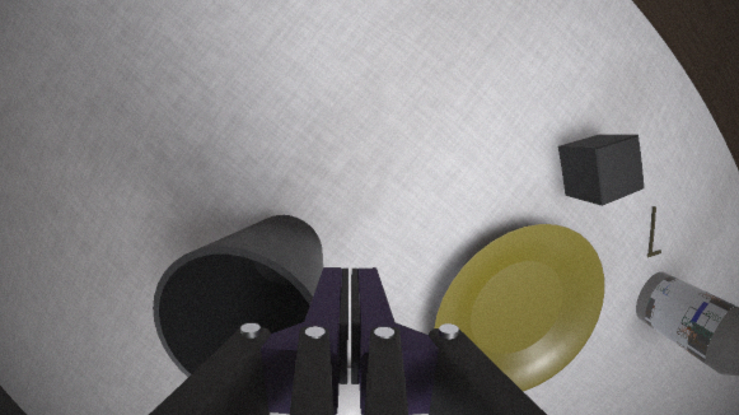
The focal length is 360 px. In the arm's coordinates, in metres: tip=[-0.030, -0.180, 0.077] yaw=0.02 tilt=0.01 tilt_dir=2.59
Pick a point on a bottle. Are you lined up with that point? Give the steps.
Bottle: pixel (698, 323)
Where the gripper would land: (351, 224)
Error right in the picture ≈ 0.270 m
Error up in the picture ≈ -0.076 m
Picture right, in the arm's axes = (cos(yaw), sin(yaw)) = (cos(0.02), sin(0.02)) = (1.000, 0.020)
Picture up, in the arm's axes = (-sin(yaw), cos(yaw)) = (-0.020, 1.000)
Move = error right × picture right + error up × picture up = 0.270 × (1.000, 0.020) + (-0.076) × (-0.020, 1.000) = (0.272, -0.071) m
New position = tip + move = (-0.030, -0.180) + (0.272, -0.071) = (0.242, -0.251) m
Length of the move = √(0.272² + (-0.071)²) = 0.281 m
Lined up (within 0.02 m)? 0.281 ≥ 0.02, so no
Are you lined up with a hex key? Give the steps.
Hex key: pixel (651, 234)
Where the gripper would land: (351, 224)
Error right in the picture ≈ 0.268 m
Error up in the picture ≈ -0.021 m
Picture right, in the arm's axes = (cos(yaw), sin(yaw)) = (cos(0.02), sin(0.02)) = (1.000, 0.020)
Picture up, in the arm's axes = (-sin(yaw), cos(yaw)) = (-0.020, 1.000)
Move = error right × picture right + error up × picture up = 0.268 × (1.000, 0.020) + (-0.021) × (-0.020, 1.000) = (0.268, -0.016) m
New position = tip + move = (-0.030, -0.180) + (0.268, -0.016) = (0.238, -0.196) m
Length of the move = √(0.268² + (-0.016)²) = 0.268 m
Lined up (within 0.02 m)? 0.268 ≥ 0.02, so no
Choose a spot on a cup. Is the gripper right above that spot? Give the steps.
Cup: pixel (237, 288)
Where the gripper would land: (351, 224)
Error right in the picture ≈ -0.070 m
Error up in the picture ≈ -0.034 m
Picture right, in the arm's axes = (cos(yaw), sin(yaw)) = (cos(0.02), sin(0.02)) = (1.000, 0.020)
Picture up, in the arm's axes = (-sin(yaw), cos(yaw)) = (-0.020, 1.000)
Move = error right × picture right + error up × picture up = -0.070 × (1.000, 0.020) + (-0.034) × (-0.020, 1.000) = (-0.069, -0.035) m
New position = tip + move = (-0.030, -0.180) + (-0.069, -0.035) = (-0.099, -0.215) m
Length of the move = √((-0.069)² + (-0.035)²) = 0.077 m
Lined up (within 0.02 m)? 0.077 ≥ 0.02, so no
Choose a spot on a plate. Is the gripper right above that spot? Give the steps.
Plate: pixel (528, 301)
Where the gripper would land: (351, 224)
Error right in the picture ≈ 0.136 m
Error up in the picture ≈ -0.064 m
Picture right, in the arm's axes = (cos(yaw), sin(yaw)) = (cos(0.02), sin(0.02)) = (1.000, 0.020)
Picture up, in the arm's axes = (-sin(yaw), cos(yaw)) = (-0.020, 1.000)
Move = error right × picture right + error up × picture up = 0.136 × (1.000, 0.020) + (-0.064) × (-0.020, 1.000) = (0.137, -0.061) m
New position = tip + move = (-0.030, -0.180) + (0.137, -0.061) = (0.107, -0.241) m
Length of the move = √(0.137² + (-0.061)²) = 0.150 m
Lined up (within 0.02 m)? 0.150 ≥ 0.02, so no
